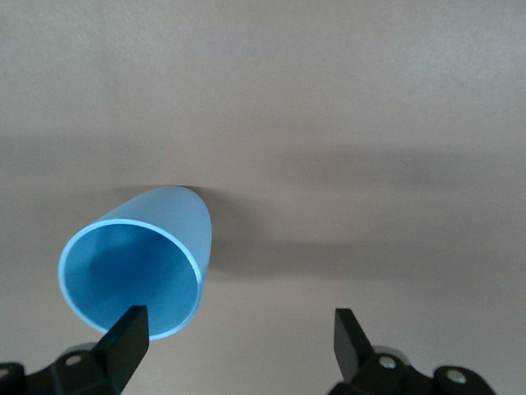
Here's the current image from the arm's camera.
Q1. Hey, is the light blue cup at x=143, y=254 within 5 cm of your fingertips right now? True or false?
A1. False.

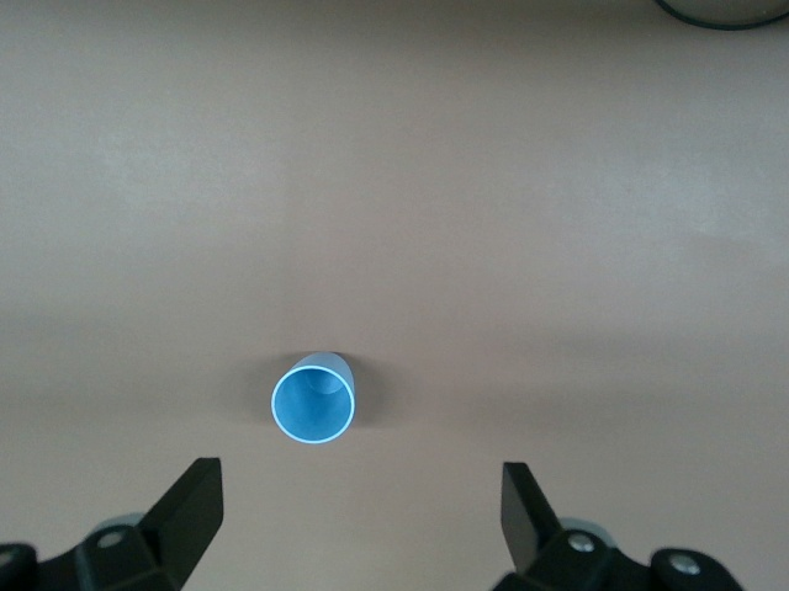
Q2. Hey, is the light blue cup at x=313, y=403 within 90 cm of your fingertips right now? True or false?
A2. True.

